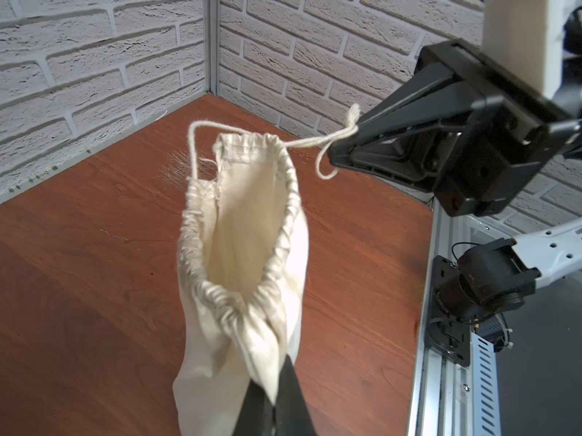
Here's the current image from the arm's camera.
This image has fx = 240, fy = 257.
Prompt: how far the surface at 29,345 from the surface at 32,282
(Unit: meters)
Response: Roughly 0.087 m.

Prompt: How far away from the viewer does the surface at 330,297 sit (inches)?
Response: Roughly 16.7 in.

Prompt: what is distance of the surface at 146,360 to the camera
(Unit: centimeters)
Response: Roughly 30.4 cm.

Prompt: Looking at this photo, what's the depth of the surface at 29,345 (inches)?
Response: Roughly 11.0 in.

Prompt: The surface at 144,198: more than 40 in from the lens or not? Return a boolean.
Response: False

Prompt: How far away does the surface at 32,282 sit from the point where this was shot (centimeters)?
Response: Roughly 32.2 cm.

